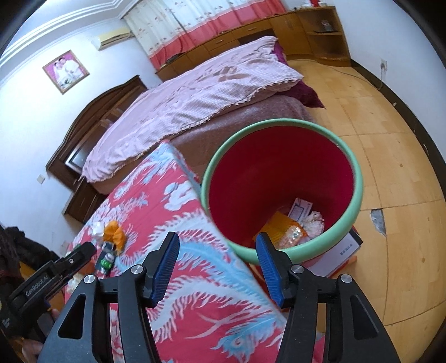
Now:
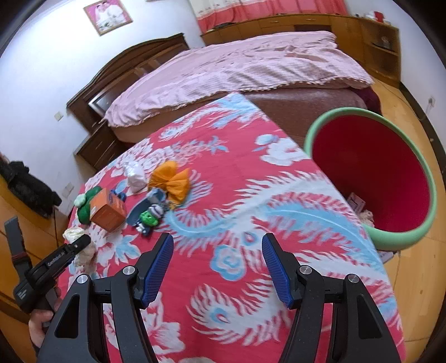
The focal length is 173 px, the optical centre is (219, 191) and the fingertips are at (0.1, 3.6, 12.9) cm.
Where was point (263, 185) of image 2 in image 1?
[162, 229]
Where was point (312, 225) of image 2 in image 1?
[187, 256]
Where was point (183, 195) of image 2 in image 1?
[121, 244]
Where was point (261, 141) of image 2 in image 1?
[167, 191]
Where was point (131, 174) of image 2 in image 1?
[94, 233]
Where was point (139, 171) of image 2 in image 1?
[99, 230]
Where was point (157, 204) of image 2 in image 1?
[109, 253]
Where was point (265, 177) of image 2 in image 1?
[164, 222]
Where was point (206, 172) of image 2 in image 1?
[135, 225]
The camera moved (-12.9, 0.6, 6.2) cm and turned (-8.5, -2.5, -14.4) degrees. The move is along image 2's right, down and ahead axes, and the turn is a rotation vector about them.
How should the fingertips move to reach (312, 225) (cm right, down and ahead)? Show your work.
Match in image 1: (187, 256)
Lens distortion: too large to triangulate
Estimated depth ≈ 13.9 cm
Right of the camera ≈ 8.5 cm
Down from the camera ≈ 3.1 cm
From the fingertips = (right, down, depth) - fingertips = (8.5, 3.1, 13.9) - (0.1, 3.6, 12.9) = (8.4, -0.5, 1.0) cm
Would the fingertips close on that exact spot? no
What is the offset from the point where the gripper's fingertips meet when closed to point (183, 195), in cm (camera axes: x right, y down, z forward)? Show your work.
Match in image 1: (121, 244)
Lens distortion: too large to triangulate
Estimated depth ≈ 21.4 cm
Right of the camera = (x - centre x) · depth / focal length = (183 - 219) · 21.4 / 173 = -4.5 cm
Down from the camera = (y - centre y) · depth / focal length = (195 - 191) · 21.4 / 173 = 0.5 cm
From the fingertips = (right, down, depth) - fingertips = (-4.5, 0.5, 21.4) - (0.1, 3.6, 12.9) = (-4.6, -3.1, 8.5) cm
Would the fingertips close on that exact spot? no
